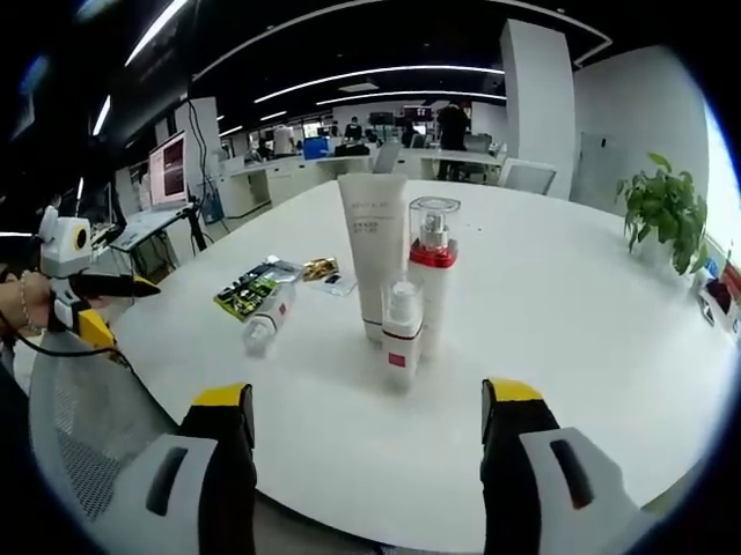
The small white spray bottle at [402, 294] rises 120 mm from the work surface.
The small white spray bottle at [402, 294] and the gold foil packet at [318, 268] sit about 294 mm from each other.
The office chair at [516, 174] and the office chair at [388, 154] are 1369 mm apart.
